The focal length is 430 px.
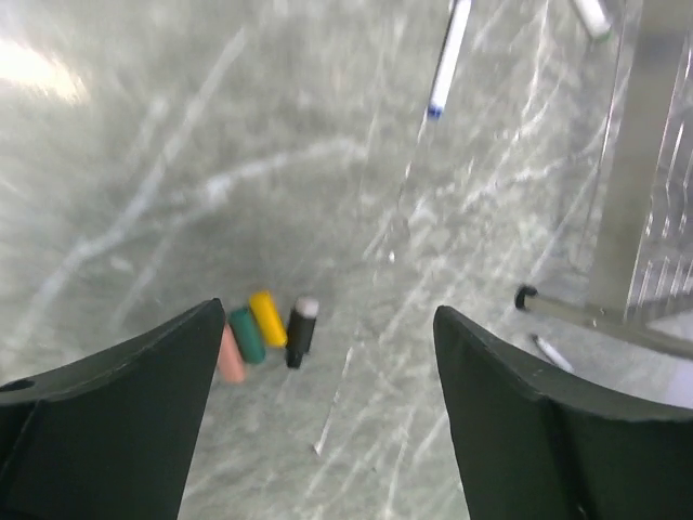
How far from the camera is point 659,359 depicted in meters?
0.58

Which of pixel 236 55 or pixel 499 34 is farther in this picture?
pixel 499 34

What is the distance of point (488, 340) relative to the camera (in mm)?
108

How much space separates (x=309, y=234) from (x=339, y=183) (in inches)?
1.35

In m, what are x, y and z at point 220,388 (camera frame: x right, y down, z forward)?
(-0.069, 0.070, 0.234)

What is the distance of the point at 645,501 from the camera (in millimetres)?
51

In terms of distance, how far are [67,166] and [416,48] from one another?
0.647 ft

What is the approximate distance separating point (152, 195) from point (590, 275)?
0.31 meters

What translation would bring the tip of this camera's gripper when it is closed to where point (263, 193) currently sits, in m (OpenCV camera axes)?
(-0.037, -0.054, 0.073)

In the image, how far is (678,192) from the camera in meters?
0.48

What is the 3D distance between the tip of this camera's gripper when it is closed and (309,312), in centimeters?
9.3

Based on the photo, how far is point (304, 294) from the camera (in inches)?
9.83

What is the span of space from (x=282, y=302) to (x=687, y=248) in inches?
20.40

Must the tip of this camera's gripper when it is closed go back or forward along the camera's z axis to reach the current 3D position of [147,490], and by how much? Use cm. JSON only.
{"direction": "back", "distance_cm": 5.4}

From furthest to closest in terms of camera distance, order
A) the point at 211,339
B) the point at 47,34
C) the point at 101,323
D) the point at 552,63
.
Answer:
the point at 552,63 > the point at 101,323 > the point at 47,34 > the point at 211,339

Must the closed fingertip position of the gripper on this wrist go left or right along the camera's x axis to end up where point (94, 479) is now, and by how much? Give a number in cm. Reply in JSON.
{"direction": "left", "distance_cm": 3.9}

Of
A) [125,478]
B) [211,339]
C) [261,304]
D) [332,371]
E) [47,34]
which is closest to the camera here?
[125,478]

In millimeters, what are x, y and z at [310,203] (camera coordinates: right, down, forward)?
(-20, -33, 238)

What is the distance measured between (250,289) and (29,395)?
16.4 centimetres

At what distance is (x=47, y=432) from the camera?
0.06m

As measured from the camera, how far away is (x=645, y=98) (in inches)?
11.34

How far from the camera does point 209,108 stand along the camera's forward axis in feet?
0.65

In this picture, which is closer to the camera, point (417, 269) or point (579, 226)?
point (417, 269)

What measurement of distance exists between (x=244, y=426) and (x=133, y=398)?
17.5 centimetres

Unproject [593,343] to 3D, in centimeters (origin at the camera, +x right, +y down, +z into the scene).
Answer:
(27.2, 8.9, 46.0)

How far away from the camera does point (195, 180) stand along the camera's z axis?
0.20 metres
